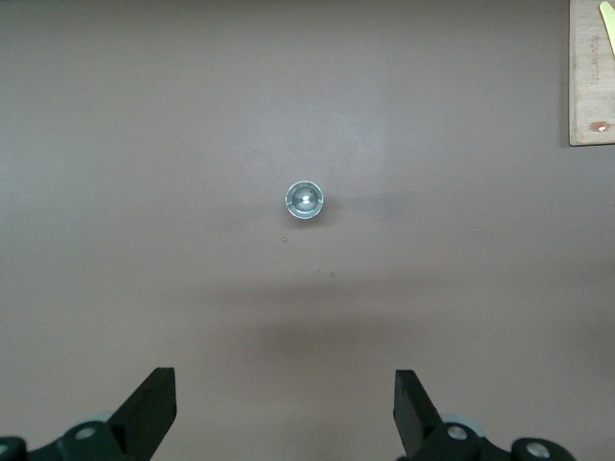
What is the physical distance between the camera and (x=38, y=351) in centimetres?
62.9

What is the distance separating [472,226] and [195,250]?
0.441 meters

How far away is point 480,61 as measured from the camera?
55.5 cm

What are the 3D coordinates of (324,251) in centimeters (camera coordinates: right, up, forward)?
(2.1, -2.7, 59.3)

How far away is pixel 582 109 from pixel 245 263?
55.6cm

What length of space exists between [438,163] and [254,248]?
317mm

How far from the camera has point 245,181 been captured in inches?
23.04

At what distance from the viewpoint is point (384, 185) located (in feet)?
1.900

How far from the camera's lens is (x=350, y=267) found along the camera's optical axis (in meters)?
0.595

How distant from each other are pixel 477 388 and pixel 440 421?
0.580 m

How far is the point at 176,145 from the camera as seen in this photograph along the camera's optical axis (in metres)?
0.583

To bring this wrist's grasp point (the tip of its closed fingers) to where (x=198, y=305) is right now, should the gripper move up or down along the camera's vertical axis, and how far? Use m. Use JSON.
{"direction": "down", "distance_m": 0.055}

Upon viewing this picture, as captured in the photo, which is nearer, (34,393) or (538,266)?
(538,266)

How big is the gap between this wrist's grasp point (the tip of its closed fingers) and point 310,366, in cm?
47.6

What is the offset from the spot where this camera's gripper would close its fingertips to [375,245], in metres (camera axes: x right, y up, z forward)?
(0.112, 0.045, 0.425)

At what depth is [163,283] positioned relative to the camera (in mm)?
608

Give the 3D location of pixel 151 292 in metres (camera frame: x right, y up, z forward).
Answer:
(-0.263, -0.096, 0.611)

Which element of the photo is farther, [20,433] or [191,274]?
[20,433]

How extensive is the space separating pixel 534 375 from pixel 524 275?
0.168 m

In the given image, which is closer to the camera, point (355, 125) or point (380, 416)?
point (355, 125)

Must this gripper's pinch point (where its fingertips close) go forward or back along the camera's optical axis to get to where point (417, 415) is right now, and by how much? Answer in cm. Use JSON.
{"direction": "back", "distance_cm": 4.8}

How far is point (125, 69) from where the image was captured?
57.3cm

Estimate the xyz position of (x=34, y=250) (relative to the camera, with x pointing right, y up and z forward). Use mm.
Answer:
(-457, -26, 610)

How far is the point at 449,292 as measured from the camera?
593 mm

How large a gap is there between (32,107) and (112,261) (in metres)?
0.274
